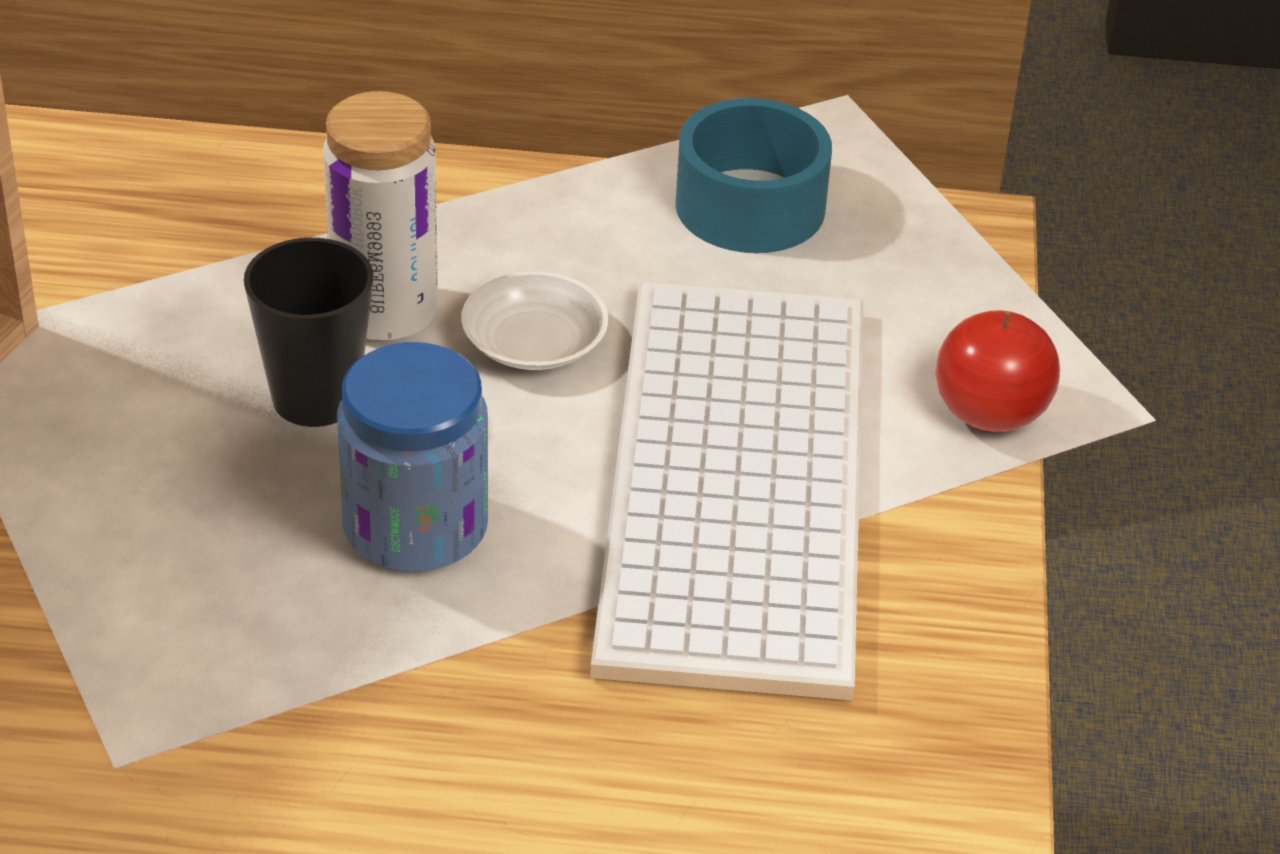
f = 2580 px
### How far away does the jar at (x=386, y=204) sit from the point where this was shot?
(1) 1.39 m (2) 0.76 m
1

### distance from camera to the spot at pixel (x=698, y=589)?
(1) 1.30 m (2) 4.27 m (3) 2.36 m
1

### State how much farther from the camera the spot at pixel (x=1221, y=43) is than the bowl at (x=534, y=319).
(1) 2.33 m (2) 1.33 m
2

### What's the range from the camera to the keyboard at (x=736, y=495)?
(1) 4.36 m (2) 2.44 m (3) 1.36 m
3

